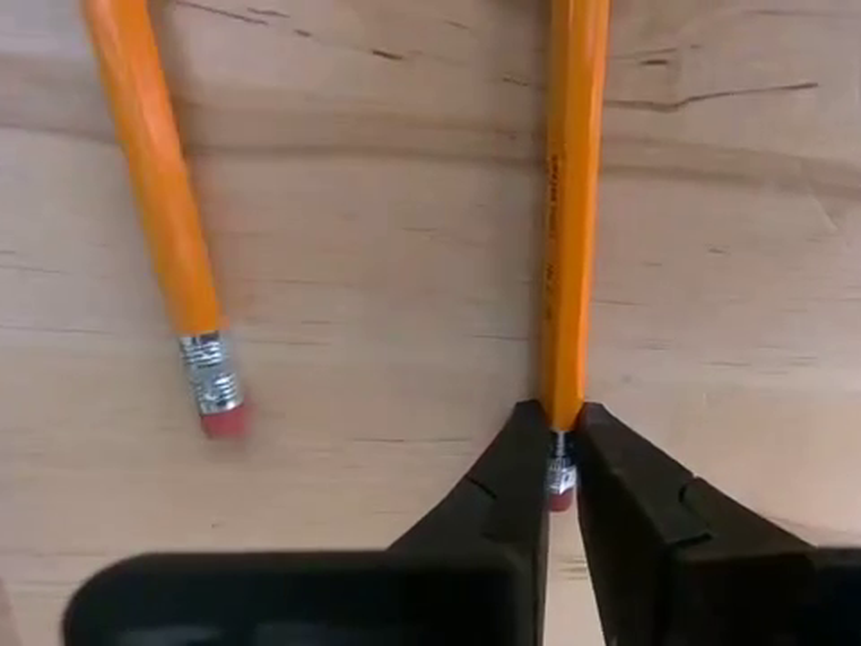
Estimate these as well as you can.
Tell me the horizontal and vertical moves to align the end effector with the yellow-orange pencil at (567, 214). Left: 0.2 centimeters, up: 4.0 centimeters.
